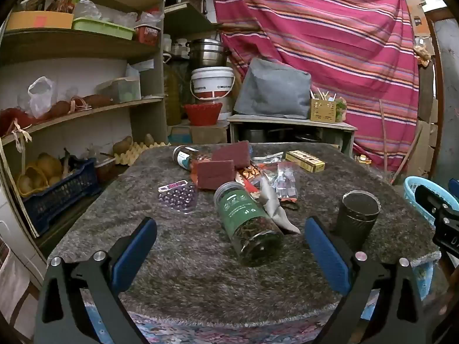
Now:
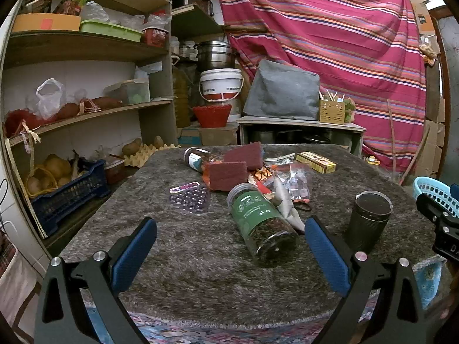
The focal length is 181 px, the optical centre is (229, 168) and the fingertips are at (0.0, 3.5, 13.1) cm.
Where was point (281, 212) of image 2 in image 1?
[267, 211]
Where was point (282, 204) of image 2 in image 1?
[268, 203]
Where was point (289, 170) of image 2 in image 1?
[276, 169]
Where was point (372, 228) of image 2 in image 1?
[360, 228]
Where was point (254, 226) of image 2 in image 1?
[239, 225]
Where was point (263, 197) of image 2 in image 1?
[249, 196]
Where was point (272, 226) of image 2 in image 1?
[257, 226]
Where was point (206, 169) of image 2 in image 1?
[194, 168]
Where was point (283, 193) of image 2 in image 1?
[269, 192]
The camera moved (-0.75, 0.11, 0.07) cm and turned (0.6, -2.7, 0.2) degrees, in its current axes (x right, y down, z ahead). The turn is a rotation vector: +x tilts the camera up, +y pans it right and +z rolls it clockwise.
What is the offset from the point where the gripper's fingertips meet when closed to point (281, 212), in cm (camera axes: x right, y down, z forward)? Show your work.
In image 1: (267, 211)
Lens distortion: small
Without the rotation = (267, 211) rotated by (-0.6, 2.7, -0.2) degrees = (276, 213)
Shift in x = 276 − 281 = -5 px, too small to triangulate
Depth ≈ 22.4 cm
Right of the camera ≈ 6.8 cm
Down from the camera ≈ 5.7 cm
Offset = (right, down, depth) − fingertips = (6.8, 5.7, 22.4) − (0.0, 3.5, 13.1) = (6.8, 2.2, 9.3) cm
Is that point where the fingertips would close? no
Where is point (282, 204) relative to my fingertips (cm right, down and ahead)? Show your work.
In image 1: (268, 203)
Lens distortion: small
Without the rotation = (268, 203) rotated by (-0.6, 2.7, -0.2) degrees = (277, 205)
Shift in x = 277 − 282 = -5 px, too small to triangulate
Depth ≈ 22.5 cm
Right of the camera ≈ 6.9 cm
Down from the camera ≈ 4.7 cm
Offset = (right, down, depth) − fingertips = (6.9, 4.7, 22.5) − (0.0, 3.5, 13.1) = (6.9, 1.2, 9.4) cm
Is that point where the fingertips would close? no
